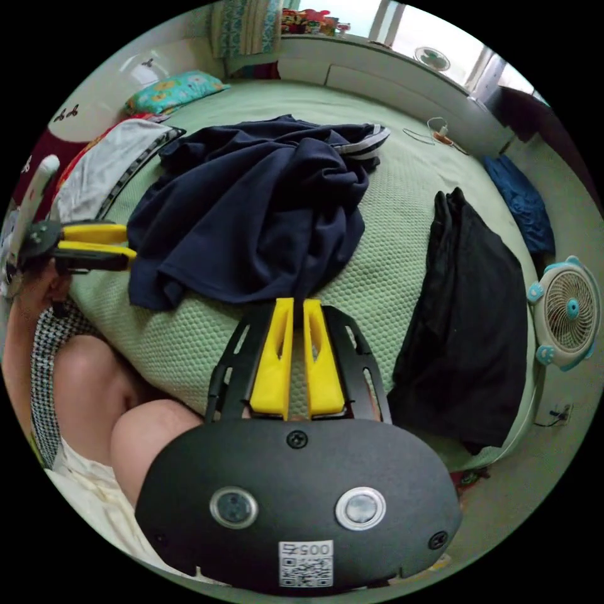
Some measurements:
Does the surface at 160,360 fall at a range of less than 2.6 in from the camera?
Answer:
no
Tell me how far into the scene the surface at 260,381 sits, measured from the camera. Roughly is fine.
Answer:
3 in
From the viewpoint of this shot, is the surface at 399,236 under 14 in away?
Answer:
yes
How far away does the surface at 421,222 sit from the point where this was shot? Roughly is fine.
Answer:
8 in
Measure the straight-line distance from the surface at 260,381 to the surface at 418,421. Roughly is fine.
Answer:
6 in
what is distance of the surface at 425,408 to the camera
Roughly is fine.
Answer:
5 in
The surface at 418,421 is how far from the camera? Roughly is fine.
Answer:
5 in
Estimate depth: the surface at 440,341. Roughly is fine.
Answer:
5 in
